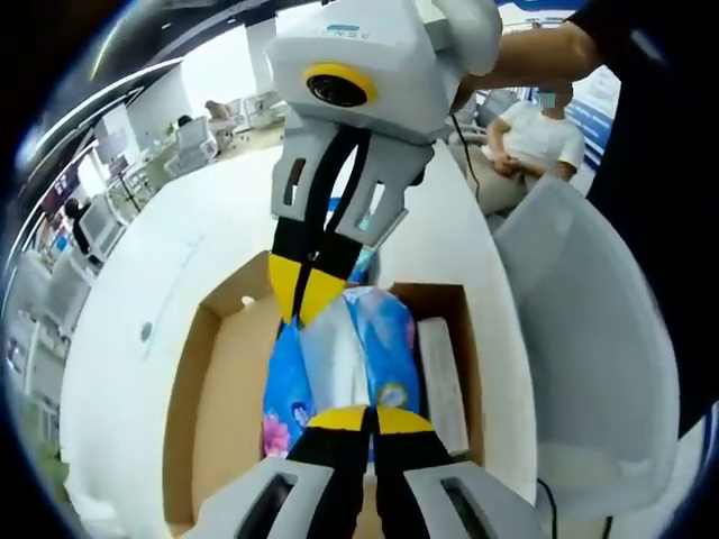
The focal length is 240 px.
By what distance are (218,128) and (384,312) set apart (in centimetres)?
434.4

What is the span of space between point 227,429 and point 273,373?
0.342 feet

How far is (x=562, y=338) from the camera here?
0.735 ft

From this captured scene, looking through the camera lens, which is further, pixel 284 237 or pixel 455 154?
pixel 455 154

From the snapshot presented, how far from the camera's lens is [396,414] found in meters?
0.093

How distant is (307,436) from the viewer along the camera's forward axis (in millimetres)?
73

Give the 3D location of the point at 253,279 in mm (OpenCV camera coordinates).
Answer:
(-118, -17, 217)

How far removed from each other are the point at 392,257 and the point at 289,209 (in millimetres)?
232

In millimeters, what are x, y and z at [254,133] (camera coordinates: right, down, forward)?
(-2100, -2921, 3125)

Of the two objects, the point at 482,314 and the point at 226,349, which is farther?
the point at 482,314

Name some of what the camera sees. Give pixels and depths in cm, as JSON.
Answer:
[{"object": "blue soft pack", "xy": [343, 359], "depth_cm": 12.7}]

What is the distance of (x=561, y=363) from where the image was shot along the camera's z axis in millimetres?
217

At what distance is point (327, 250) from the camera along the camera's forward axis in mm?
125

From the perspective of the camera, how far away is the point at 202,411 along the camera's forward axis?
19.9 cm

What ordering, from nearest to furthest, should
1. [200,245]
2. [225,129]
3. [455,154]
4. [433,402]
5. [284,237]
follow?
1. [284,237]
2. [433,402]
3. [200,245]
4. [455,154]
5. [225,129]

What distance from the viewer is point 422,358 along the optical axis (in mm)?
190

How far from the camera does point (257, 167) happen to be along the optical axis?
0.564 metres

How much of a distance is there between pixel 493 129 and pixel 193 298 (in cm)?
135.8
